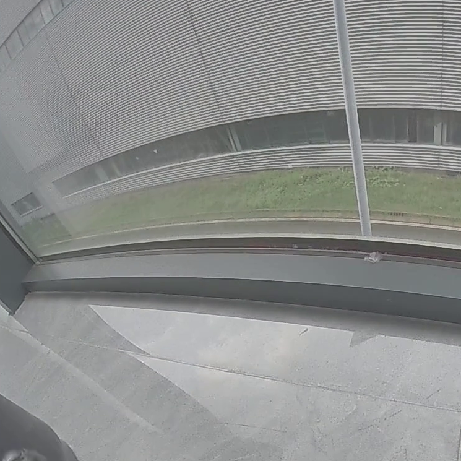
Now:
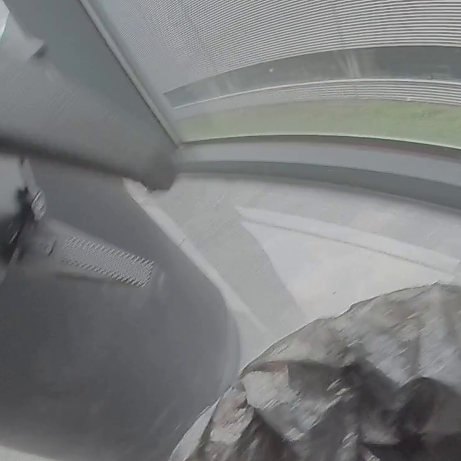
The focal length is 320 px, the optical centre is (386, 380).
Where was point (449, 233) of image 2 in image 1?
[270, 332]
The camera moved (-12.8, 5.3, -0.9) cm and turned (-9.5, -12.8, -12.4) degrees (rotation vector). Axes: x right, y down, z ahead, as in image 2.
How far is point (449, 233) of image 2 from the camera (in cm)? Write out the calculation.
Match in image 1: (270, 332)
Lens distortion: too large to triangulate
Estimated depth ≈ 42.7 cm
